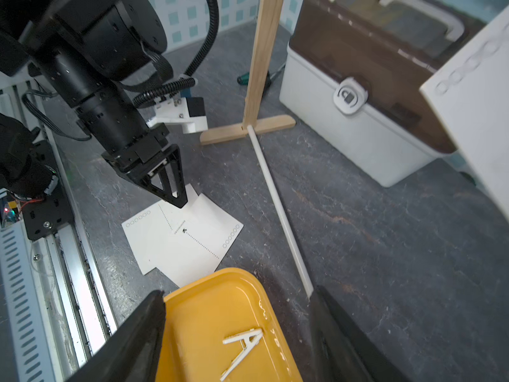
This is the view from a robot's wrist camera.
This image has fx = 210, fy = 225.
What's the spacing between the jaw tips and the yellow tray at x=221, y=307?
About 10.8 in from the yellow tray.

What's the spacing between the jaw tips and the white clothespin?
About 10.6 in from the white clothespin.

